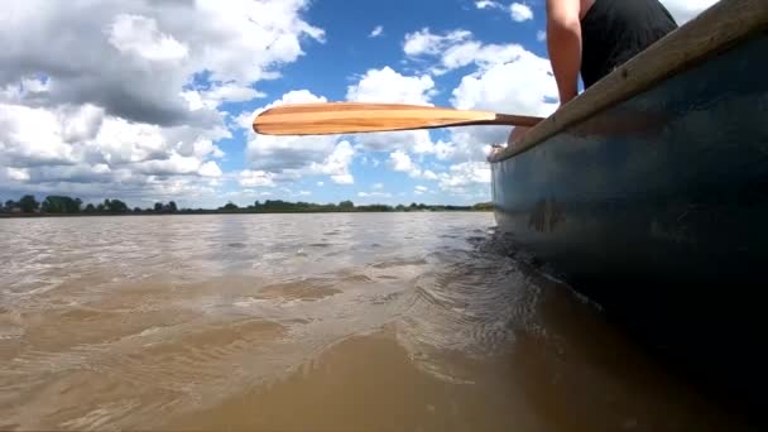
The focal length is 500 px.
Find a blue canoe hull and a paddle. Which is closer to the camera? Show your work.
Blue canoe hull: pixel (661, 210), depth ≈ 55.0 cm
Paddle: pixel (373, 118), depth ≈ 122.1 cm
Comparison: 55.0 < 122.1
Closer: blue canoe hull
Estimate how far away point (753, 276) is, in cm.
44.8
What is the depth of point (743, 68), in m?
0.45
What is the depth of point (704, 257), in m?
0.49
